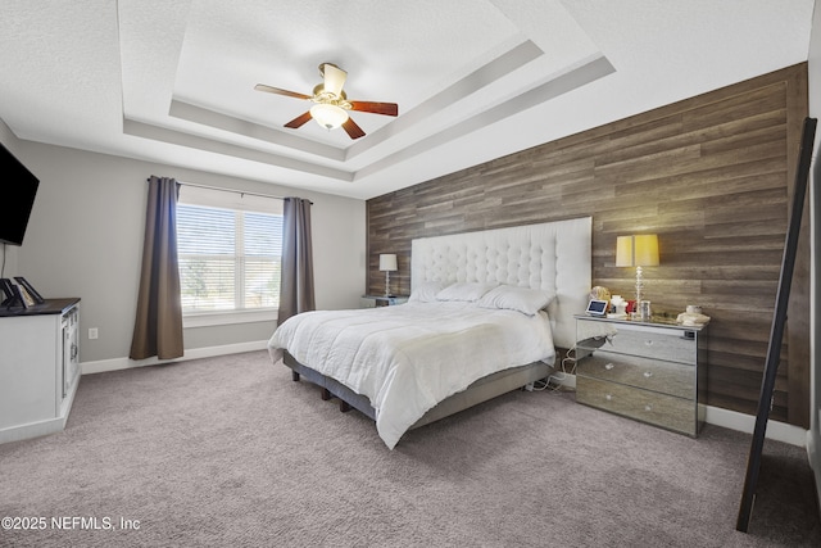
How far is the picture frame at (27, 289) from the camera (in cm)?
284.0
